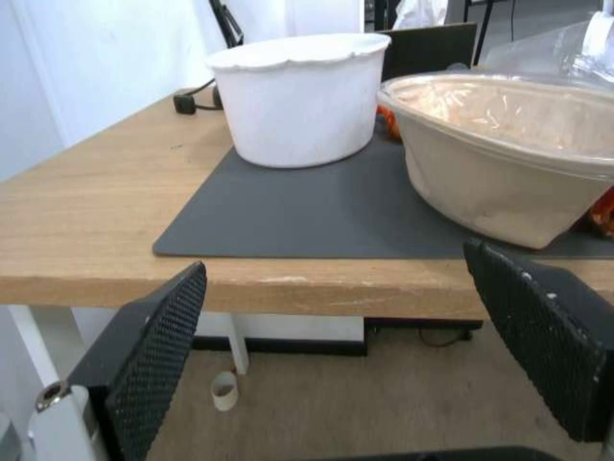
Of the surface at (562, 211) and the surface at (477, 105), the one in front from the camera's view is the surface at (562, 211).
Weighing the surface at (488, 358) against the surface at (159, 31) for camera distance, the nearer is the surface at (159, 31).
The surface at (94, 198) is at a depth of 360 mm.
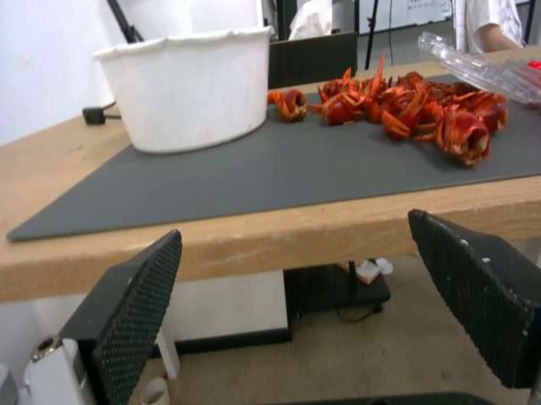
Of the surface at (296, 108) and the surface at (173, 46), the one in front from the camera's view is the surface at (173, 46).
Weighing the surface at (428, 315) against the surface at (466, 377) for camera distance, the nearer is the surface at (466, 377).
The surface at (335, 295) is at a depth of 1182 mm.
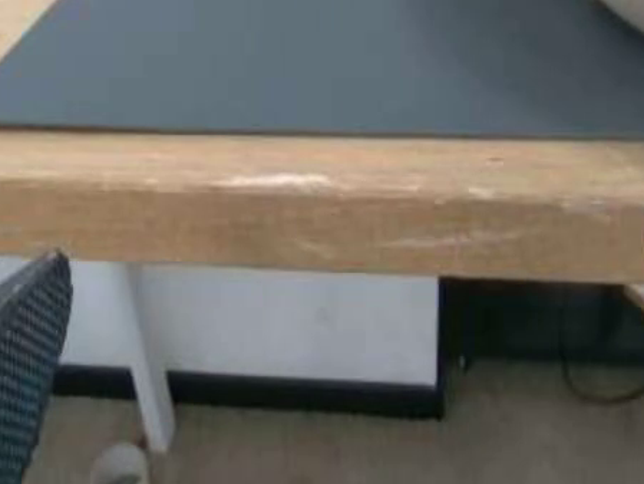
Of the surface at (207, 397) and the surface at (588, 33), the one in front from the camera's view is the surface at (588, 33).
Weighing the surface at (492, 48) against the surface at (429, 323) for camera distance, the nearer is the surface at (492, 48).
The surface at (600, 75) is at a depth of 219 mm.
